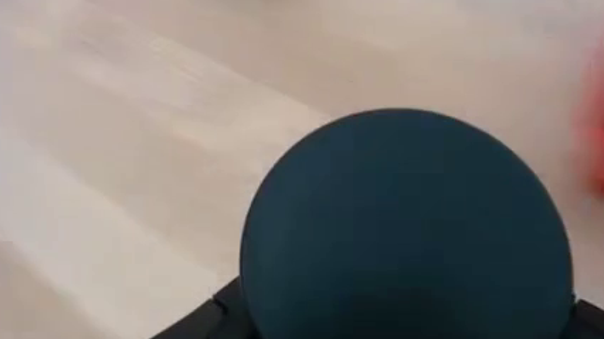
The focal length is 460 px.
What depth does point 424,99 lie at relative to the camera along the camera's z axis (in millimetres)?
225

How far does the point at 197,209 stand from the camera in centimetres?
22.5

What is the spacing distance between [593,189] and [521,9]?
106 millimetres

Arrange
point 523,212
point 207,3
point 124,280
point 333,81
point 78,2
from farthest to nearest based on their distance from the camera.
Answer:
point 78,2
point 207,3
point 333,81
point 124,280
point 523,212

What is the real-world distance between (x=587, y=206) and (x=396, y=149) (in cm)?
16.4

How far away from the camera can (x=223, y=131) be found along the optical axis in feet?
0.793

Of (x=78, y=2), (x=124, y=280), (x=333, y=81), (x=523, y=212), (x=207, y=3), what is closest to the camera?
(x=523, y=212)

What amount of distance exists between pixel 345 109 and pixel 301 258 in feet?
0.583

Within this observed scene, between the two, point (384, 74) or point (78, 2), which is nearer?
point (384, 74)

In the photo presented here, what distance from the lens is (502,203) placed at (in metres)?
0.060

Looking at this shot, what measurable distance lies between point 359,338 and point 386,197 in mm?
19

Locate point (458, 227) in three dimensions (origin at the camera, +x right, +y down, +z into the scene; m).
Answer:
(0.021, 0.008, 0.059)

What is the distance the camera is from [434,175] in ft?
0.204

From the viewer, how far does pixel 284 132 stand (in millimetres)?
234

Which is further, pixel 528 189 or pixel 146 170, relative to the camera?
pixel 146 170

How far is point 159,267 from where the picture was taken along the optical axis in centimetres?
21.6

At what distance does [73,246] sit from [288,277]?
0.204m

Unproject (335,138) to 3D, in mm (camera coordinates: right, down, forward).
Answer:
(5, -4, 66)

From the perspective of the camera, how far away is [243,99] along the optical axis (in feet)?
0.813

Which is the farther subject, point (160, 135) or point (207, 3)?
point (207, 3)

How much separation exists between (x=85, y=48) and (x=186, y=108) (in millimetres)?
88

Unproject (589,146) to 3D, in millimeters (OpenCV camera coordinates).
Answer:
(129, -10, 196)

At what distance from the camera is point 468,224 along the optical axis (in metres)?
0.059
